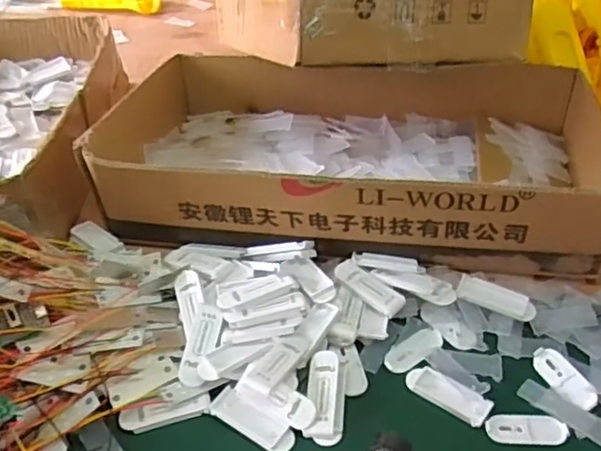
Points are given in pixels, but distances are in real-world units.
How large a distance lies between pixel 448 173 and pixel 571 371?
0.685 feet

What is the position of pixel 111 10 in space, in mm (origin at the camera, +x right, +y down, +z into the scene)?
(-286, -326, 937)

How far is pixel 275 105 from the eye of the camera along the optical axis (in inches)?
25.70

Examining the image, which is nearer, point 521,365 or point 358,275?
point 521,365

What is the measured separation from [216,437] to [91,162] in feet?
0.764

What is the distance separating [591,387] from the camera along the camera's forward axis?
38.8 cm

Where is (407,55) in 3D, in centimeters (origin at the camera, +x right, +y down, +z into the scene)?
(8.5, -13.5, 47.6)

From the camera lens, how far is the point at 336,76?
0.637 m

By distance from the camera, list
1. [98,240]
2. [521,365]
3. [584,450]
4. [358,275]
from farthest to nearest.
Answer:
[98,240] > [358,275] > [521,365] > [584,450]

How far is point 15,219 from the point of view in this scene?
0.476m

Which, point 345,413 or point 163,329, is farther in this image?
point 163,329

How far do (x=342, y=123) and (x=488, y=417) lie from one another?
0.345 meters

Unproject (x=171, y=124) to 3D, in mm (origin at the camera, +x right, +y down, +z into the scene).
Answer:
(-133, -105, 637)

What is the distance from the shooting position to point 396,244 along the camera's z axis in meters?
0.471

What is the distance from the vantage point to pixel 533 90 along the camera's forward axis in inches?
23.29

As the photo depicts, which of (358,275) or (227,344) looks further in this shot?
(358,275)

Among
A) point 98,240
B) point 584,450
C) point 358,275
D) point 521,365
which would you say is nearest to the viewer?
point 584,450

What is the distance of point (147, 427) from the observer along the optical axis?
396 mm

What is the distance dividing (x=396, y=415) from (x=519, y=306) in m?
0.126

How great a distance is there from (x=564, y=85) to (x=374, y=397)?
1.194 ft

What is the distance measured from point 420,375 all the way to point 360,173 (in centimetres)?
20.7

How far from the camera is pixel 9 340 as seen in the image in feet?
1.325

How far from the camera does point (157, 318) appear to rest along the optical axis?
1.455 feet
